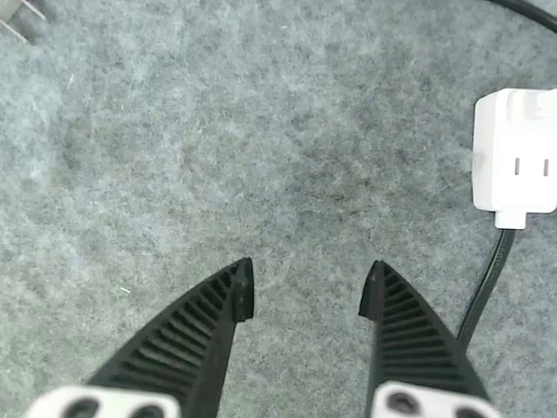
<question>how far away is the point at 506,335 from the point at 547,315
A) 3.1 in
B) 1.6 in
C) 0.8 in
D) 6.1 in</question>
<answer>C) 0.8 in</answer>
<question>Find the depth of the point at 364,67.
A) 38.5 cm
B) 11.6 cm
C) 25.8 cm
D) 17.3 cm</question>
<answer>D) 17.3 cm</answer>
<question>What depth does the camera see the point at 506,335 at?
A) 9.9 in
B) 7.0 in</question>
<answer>B) 7.0 in</answer>
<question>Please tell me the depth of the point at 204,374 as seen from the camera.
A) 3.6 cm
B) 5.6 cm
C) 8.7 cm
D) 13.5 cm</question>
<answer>C) 8.7 cm</answer>
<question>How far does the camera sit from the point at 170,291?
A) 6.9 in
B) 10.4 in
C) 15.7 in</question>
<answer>A) 6.9 in</answer>
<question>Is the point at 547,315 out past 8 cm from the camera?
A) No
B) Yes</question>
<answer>B) Yes</answer>
